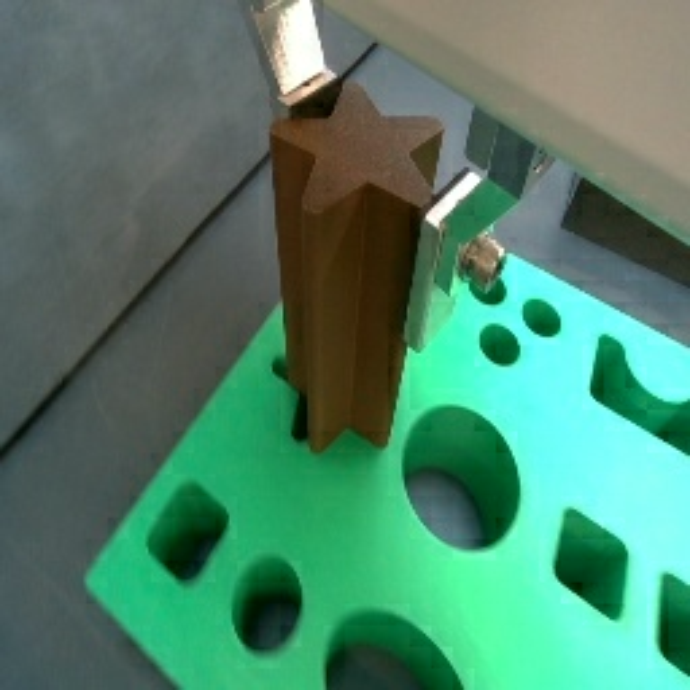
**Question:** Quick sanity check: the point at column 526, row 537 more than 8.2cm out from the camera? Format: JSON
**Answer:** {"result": true}

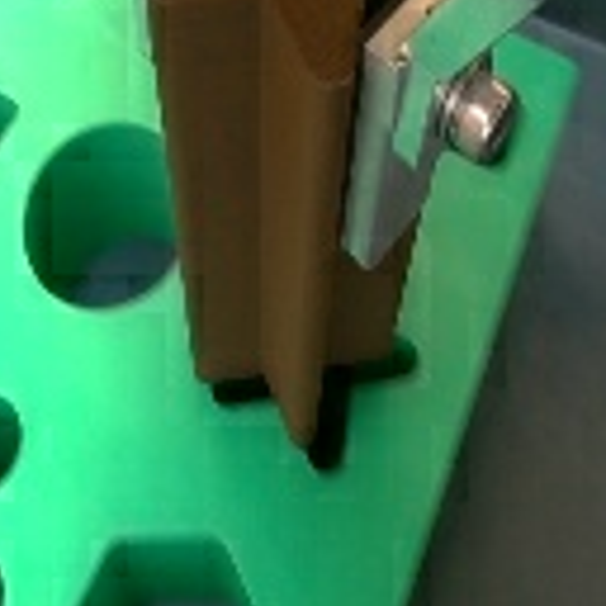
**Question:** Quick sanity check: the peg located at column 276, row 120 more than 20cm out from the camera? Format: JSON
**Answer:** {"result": false}

